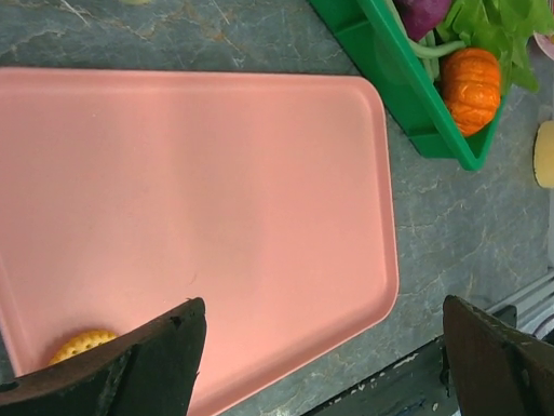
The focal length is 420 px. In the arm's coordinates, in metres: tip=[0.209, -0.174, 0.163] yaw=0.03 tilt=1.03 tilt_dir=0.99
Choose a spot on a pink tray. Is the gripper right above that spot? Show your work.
Pink tray: pixel (193, 185)
Where the gripper would land: (152, 268)
Error right in the image ≈ 0.028 m
Error up in the image ≈ 0.052 m
Image right, in the arm's axes = (cos(yaw), sin(yaw)) = (cos(0.03), sin(0.03)) = (1.000, 0.030)
Image up, in the arm's axes = (-sin(yaw), cos(yaw)) = (-0.030, 1.000)
Move = error right × image right + error up × image up = 0.028 × (1.000, 0.030) + 0.052 × (-0.030, 1.000) = (0.026, 0.053) m
Goal = tip + move = (0.209, -0.174) + (0.026, 0.053) = (0.235, -0.121) m
Length of the move = √(0.026² + 0.053²) = 0.059 m
Lined up (within 0.02 m)? 0.059 ≥ 0.02, so no
